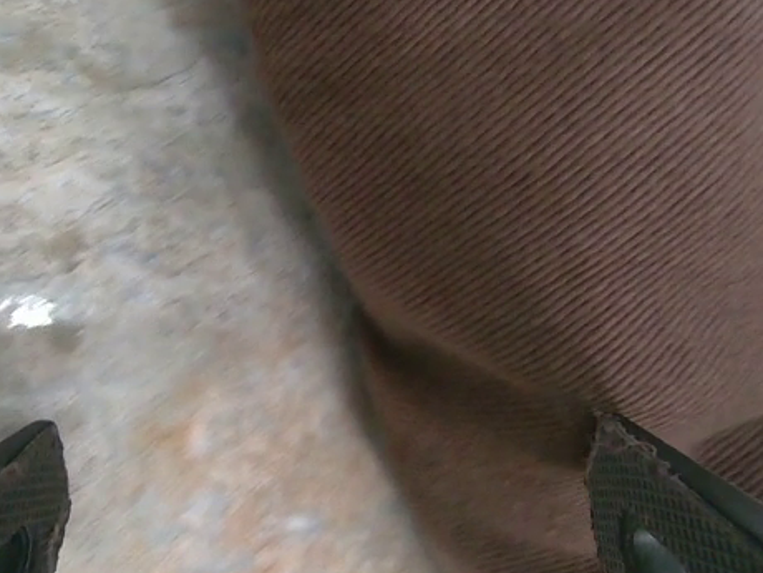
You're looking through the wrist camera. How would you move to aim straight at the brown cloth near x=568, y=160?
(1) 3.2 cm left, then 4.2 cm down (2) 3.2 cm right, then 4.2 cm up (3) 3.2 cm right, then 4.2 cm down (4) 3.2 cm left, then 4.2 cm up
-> 2
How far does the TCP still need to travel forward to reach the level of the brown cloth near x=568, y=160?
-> 1.1 cm.
